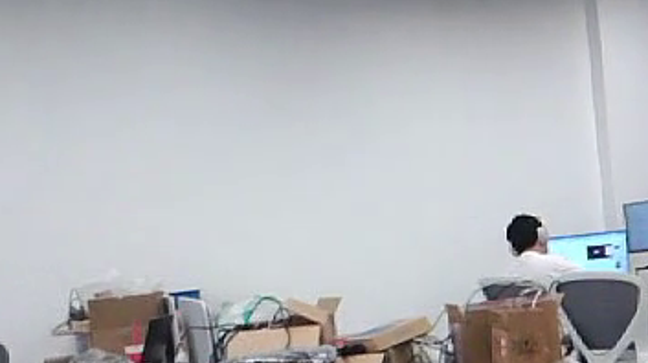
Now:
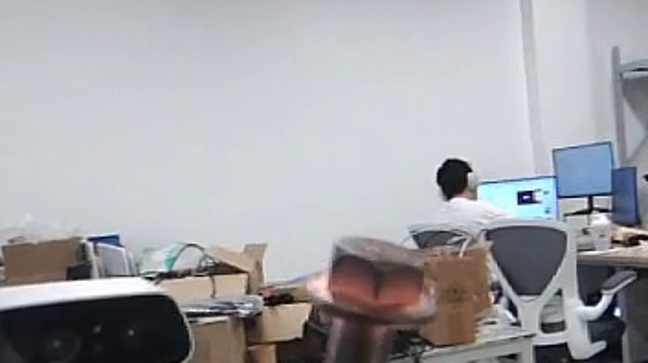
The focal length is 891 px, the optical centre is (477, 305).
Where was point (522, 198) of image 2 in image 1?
[592, 253]
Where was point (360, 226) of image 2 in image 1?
[431, 279]
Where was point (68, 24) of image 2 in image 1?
[158, 88]
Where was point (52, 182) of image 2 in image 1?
[138, 238]
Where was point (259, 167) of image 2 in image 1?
[334, 223]
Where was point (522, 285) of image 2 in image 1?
[593, 338]
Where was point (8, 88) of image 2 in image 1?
[100, 149]
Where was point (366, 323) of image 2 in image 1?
moved
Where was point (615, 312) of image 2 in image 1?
out of view
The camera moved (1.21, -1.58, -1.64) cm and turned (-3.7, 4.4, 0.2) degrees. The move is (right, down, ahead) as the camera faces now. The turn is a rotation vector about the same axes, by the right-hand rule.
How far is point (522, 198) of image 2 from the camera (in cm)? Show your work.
Same point in image 1: (592, 253)
Lens distortion: small
With the camera's turn undone = (592, 253) rotated by (3.7, -4.4, -0.2) degrees = (523, 195)
Shift in y = 195 − 198 = -3 px, too small to triangulate
Depth ≈ 499.6 cm
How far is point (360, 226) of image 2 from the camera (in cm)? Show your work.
Same point in image 1: (431, 279)
Lens distortion: small
With the camera's turn undone = (431, 279) rotated by (3.7, -4.4, -0.2) degrees = (361, 221)
Shift in y = 221 − 226 = -5 px, too small to triangulate
Depth ≈ 454.6 cm
